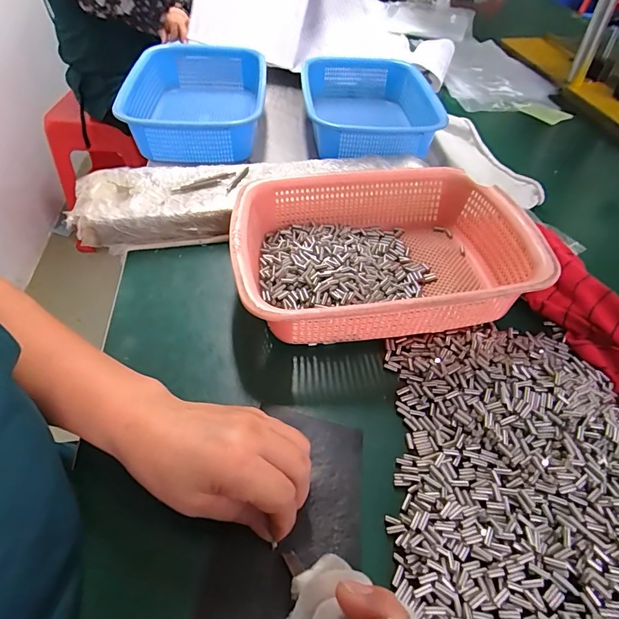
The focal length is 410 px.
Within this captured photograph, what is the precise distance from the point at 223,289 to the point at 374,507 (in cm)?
26.1

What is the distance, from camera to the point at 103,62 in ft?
3.56

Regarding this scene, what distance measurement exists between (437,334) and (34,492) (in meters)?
0.34

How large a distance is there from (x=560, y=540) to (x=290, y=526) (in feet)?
0.62

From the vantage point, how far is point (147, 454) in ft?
0.84

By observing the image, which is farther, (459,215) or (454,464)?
(459,215)

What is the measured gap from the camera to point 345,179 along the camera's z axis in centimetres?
48.2

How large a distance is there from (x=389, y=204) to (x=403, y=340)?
0.19 meters

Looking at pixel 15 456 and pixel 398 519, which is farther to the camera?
pixel 398 519

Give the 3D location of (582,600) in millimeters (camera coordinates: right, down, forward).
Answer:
(178, 190, 266)

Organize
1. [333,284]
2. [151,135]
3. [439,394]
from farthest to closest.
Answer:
[151,135]
[333,284]
[439,394]

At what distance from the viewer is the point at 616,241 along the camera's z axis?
0.64 metres

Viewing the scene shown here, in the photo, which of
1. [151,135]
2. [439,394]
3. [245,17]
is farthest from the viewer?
[245,17]

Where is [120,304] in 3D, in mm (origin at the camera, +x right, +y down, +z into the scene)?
(-198, -5, 428)

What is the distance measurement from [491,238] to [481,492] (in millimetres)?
274

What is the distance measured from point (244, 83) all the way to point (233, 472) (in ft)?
2.38

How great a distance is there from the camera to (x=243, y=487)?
245mm

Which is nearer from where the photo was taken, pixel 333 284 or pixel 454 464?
pixel 454 464

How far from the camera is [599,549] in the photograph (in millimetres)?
281

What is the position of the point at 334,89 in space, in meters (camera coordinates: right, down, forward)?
(0.046, -0.414, 0.766)

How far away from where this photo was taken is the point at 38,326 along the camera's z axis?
31.8 centimetres

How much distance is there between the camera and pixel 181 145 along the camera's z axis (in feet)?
1.92

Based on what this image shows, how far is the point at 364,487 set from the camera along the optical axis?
311 millimetres
